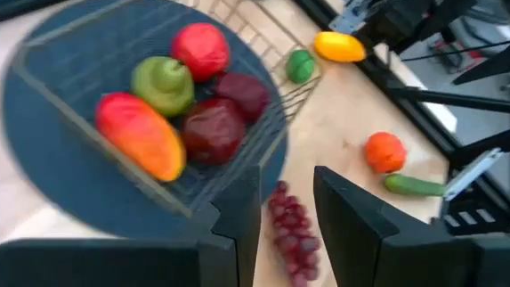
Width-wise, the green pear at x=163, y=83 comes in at 7.8 centimetres.
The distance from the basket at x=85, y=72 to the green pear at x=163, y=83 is 11.9 centimetres.
